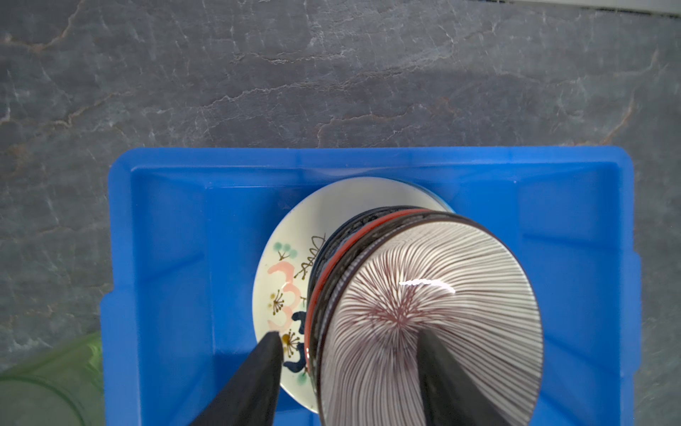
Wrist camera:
Q: If the wrist turned the camera away from the green cup located at (60, 377), would it be turning right or left?
A: right
Q: If every pixel's y were replaced by height minus y, which side would the blue plastic bin located at (199, 205) land on, left or right?
A: left
Q: For the shortest reach from an image edge to the green cup located at (60, 377), should the arm enter from the left or right edge?
A: left
